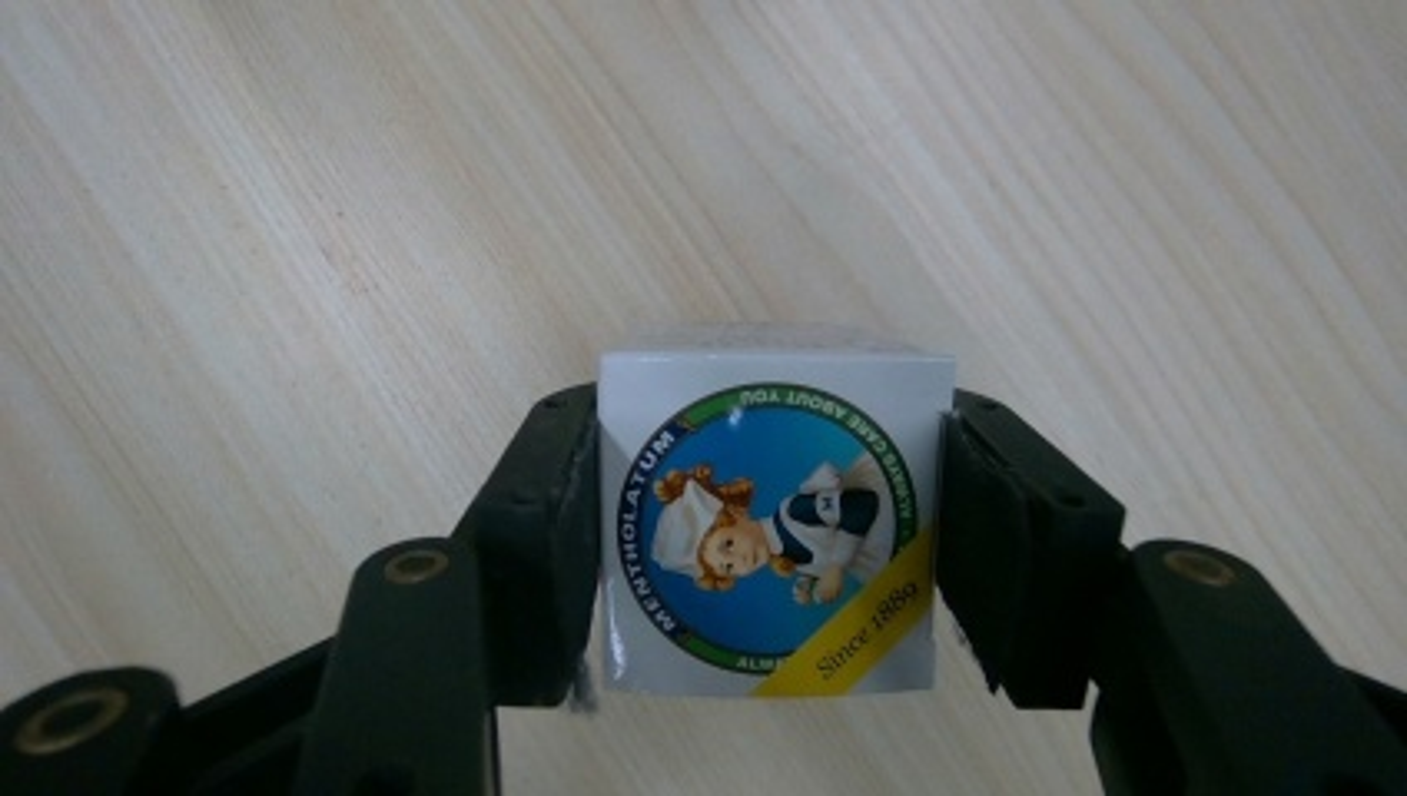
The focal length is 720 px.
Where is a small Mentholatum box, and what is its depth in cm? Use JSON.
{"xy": [774, 422], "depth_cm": 7.6}
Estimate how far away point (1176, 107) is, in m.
0.19
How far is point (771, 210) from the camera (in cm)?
18.4
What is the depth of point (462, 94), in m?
0.18
